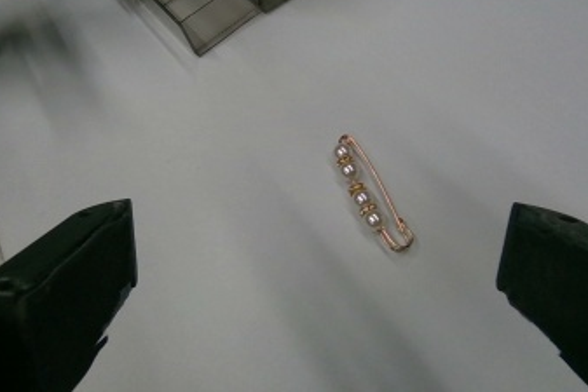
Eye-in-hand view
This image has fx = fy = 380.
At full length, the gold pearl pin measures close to 7 centimeters.
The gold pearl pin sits 22 centimeters from the camera.
